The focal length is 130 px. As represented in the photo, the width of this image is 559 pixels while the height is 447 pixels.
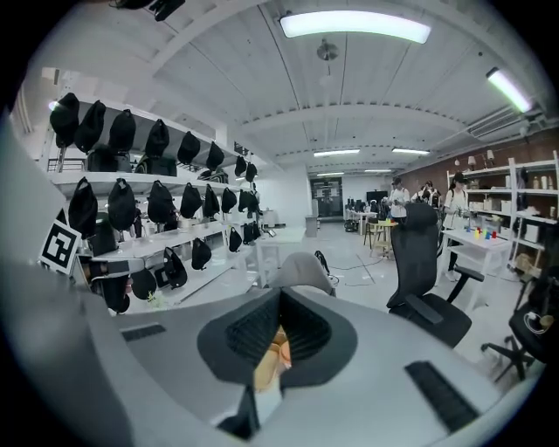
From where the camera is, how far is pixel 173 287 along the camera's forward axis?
27.01 inches

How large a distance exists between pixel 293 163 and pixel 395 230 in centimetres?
461.5

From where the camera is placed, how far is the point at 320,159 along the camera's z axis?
4.353m

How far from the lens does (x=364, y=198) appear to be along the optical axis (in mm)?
4512

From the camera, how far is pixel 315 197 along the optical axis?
503.6 centimetres

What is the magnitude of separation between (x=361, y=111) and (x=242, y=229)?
284.8cm

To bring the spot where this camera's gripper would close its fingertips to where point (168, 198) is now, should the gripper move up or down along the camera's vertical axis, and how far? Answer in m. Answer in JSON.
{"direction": "up", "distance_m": 0.207}

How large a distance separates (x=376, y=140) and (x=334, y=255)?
3500 mm

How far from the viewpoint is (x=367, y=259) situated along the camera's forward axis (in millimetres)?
2450

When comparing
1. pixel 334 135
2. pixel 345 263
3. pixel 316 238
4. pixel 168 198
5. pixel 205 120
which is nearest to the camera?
pixel 168 198

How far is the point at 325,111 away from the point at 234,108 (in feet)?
5.343

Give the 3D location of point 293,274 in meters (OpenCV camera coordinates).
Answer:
(0.093, 0.415, 1.043)

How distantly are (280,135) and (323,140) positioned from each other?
1221 mm

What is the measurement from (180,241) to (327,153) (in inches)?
142.86

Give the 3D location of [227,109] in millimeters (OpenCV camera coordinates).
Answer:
(-963, -2042, 1815)

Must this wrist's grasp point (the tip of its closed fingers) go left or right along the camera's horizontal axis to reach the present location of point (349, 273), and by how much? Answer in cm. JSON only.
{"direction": "right", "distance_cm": 118.8}

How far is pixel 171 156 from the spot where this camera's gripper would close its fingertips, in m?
1.344

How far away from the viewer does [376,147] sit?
3.262m

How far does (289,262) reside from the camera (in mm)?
1068

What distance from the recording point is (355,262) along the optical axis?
242.0 cm

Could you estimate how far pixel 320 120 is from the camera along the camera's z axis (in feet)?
7.558

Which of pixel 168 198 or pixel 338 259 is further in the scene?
pixel 338 259

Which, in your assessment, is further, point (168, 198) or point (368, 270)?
point (368, 270)

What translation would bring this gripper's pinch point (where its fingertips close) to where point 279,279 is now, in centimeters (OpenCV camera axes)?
(-1.4, 39.1, 89.9)

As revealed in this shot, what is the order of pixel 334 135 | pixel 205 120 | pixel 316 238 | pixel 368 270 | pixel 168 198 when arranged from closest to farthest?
pixel 168 198 < pixel 205 120 < pixel 368 270 < pixel 334 135 < pixel 316 238

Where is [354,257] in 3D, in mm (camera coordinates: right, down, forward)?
(1577, 737, 2619)

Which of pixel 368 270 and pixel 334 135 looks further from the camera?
pixel 334 135
